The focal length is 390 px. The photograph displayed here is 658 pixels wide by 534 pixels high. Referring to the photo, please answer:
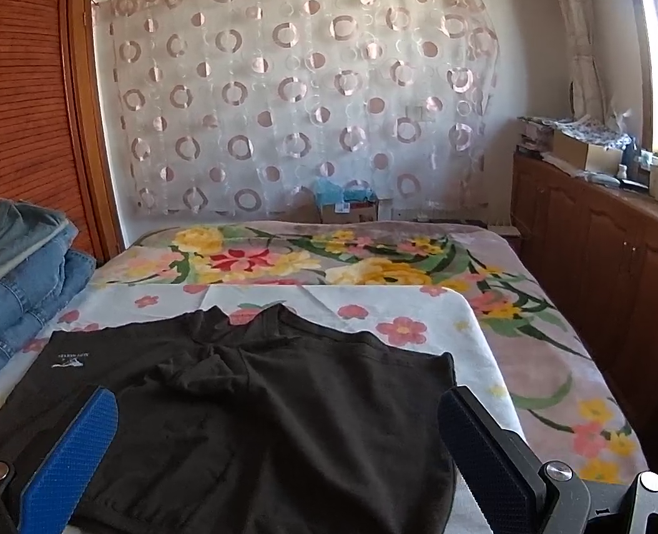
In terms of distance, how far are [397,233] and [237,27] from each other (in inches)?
57.72

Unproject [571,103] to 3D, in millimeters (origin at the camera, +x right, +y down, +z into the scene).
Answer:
(1374, -903, 1711)

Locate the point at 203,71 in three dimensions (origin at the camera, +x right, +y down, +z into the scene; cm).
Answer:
(-67.2, -111.5, 190.9)

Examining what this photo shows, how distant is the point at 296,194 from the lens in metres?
2.14

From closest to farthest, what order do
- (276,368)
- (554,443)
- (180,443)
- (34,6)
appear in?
(180,443) → (276,368) → (554,443) → (34,6)

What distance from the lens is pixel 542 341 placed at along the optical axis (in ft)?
2.37

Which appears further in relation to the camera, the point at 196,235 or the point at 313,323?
the point at 196,235

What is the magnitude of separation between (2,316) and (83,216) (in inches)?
49.09

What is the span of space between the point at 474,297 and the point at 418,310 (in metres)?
0.65

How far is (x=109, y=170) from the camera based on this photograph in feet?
7.05

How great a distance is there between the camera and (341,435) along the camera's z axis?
0.614ft

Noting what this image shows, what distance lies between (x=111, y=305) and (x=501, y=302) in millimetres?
843

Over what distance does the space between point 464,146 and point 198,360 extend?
2.00 meters

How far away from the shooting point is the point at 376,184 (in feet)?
6.82

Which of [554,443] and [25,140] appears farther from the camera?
[25,140]

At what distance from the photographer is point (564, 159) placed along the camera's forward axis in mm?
1509

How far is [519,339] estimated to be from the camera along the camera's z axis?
0.73 meters

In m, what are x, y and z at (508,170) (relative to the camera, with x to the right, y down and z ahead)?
(1.011, -0.535, 1.960)

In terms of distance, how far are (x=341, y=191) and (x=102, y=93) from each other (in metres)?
1.62

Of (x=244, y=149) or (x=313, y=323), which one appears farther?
(x=244, y=149)

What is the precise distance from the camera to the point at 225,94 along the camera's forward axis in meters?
1.96

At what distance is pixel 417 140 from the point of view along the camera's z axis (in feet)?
6.44

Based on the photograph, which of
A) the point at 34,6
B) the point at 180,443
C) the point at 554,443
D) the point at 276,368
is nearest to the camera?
the point at 180,443
